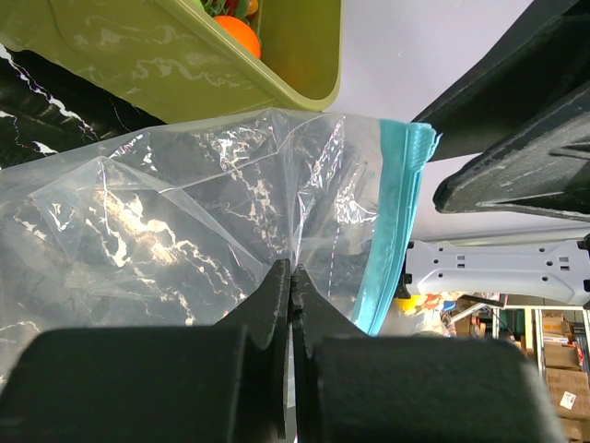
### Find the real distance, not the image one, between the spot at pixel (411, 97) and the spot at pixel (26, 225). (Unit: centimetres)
60.7

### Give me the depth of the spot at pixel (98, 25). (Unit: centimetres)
21.8

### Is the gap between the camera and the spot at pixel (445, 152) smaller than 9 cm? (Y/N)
N

